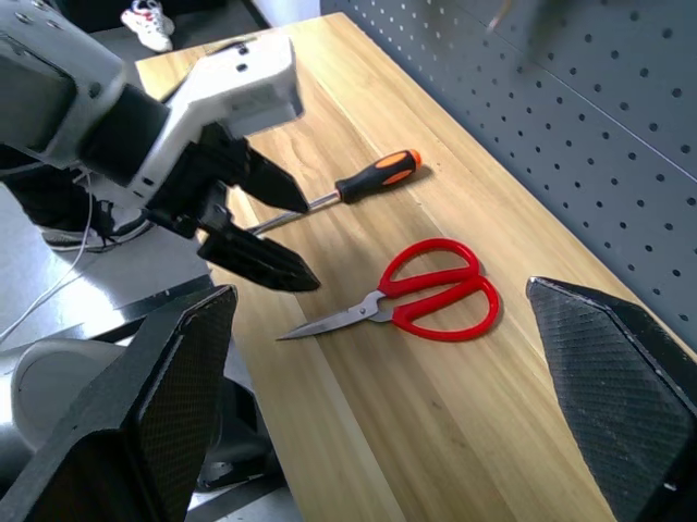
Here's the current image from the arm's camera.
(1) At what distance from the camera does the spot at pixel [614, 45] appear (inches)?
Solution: 11.4
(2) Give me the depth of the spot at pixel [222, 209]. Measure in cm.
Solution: 23.8
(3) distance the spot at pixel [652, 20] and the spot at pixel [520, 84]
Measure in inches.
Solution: 5.2
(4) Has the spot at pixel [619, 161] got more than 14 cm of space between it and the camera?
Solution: yes
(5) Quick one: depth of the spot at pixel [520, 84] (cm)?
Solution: 38.9
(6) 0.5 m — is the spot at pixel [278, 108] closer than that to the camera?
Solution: yes
